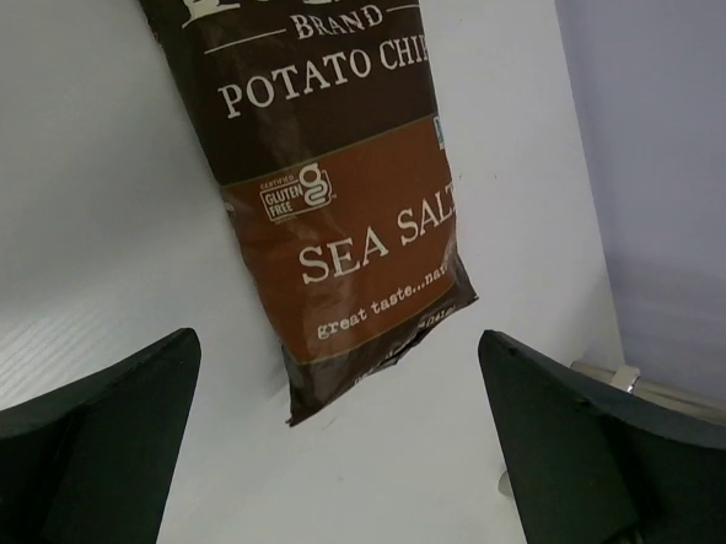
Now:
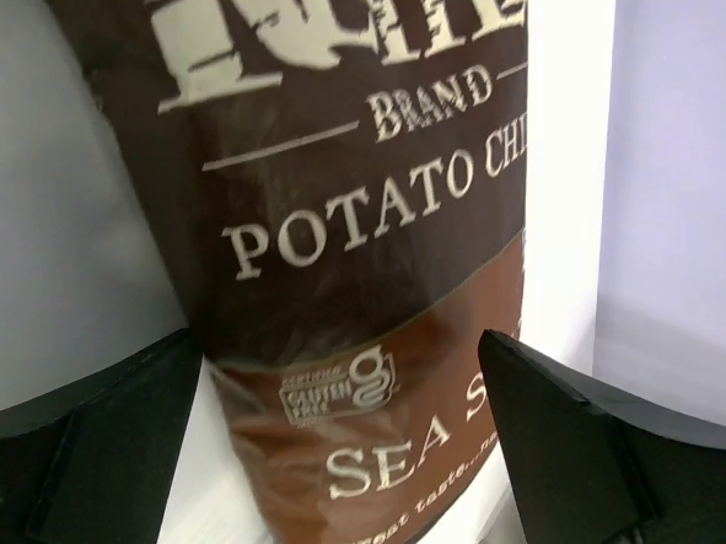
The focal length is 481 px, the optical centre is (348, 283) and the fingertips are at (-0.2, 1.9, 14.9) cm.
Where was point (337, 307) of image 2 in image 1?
[286, 134]
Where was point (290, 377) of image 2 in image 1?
[264, 182]
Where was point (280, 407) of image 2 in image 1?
[262, 205]
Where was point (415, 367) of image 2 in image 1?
[346, 184]
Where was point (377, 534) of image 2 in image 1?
[342, 320]
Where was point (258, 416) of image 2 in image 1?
[253, 223]
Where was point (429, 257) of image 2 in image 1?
[345, 111]
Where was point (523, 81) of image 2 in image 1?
[414, 16]
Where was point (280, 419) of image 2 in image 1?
[264, 218]
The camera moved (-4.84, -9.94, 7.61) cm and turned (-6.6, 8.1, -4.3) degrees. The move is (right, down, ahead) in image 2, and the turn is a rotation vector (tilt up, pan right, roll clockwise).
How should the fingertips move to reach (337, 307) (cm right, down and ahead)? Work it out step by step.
Match in image 1: (286, 134)
Lens distortion: small
Corrected for the turn = (286, 134) rotated by (6.6, -8.1, 4.3) degrees = (225, 58)
Disparity in y = 58 - 307 = -249 px
Pixels from centre = 58 - 283 = -225 px
Depth = (focal length * move down - pixels from centre * move ahead) / disparity = (481 * (-9.94) - (-225) * 7.61) / (-249) = (-4781.14 - (-1712.25)) / (-249) = -3068.89 / (-249) = 12.3 cm
Right of the camera = (x - centre x) * depth / focal length = (337 - 348) * 12.3 / 481 = -0.3 cm
Down from the camera = (y - centre y) * depth / focal length = (307 - 283) * 12.3 / 481 = 0.6 cm
From the fingertips = (right, down, depth) - fingertips = (-0.3, 0.6, 12.3) - (-0.2, 1.9, 14.9) = (-0.1, -1.3, -2.6) cm
If I closed now, would that point be between the fingertips? no
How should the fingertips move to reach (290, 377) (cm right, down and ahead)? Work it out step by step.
Match in image 1: (264, 182)
Lens distortion: small
Corrected for the turn = (264, 182) rotated by (6.6, -8.1, 4.3) degrees = (198, 108)
Disparity in y = 108 - 377 = -269 px
Pixels from centre = 108 - 283 = -175 px
Depth = (focal length * move down - pixels from centre * move ahead) / disparity = (481 * (-9.94) - (-175) * 7.61) / (-269) = (-4781.14 - (-1331.75)) / (-269) = -3449.39 / (-269) = 12.8 cm
Right of the camera = (x - centre x) * depth / focal length = (290 - 348) * 12.8 / 481 = -1.5 cm
Down from the camera = (y - centre y) * depth / focal length = (377 - 283) * 12.8 / 481 = 2.5 cm
From the fingertips = (right, down, depth) - fingertips = (-1.5, 2.5, 12.8) - (-0.2, 1.9, 14.9) = (-1.3, 0.6, -2.1) cm
If I closed now, would that point be between the fingertips? maybe
